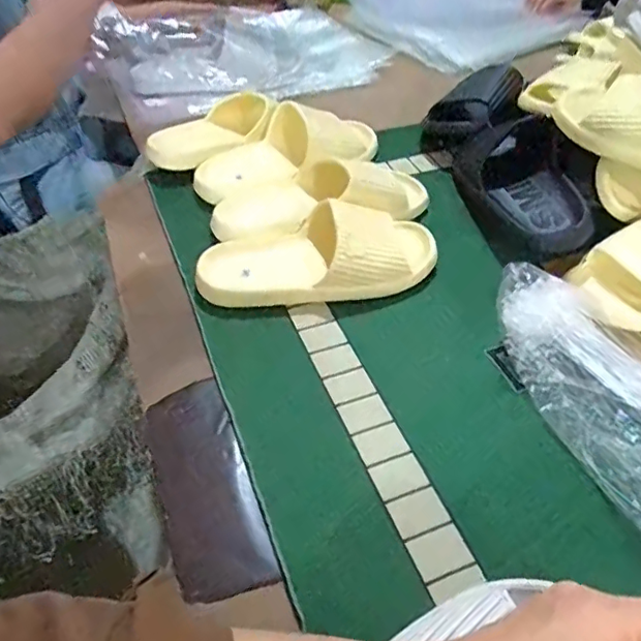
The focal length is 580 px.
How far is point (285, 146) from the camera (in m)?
0.664
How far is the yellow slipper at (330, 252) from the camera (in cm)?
56.1
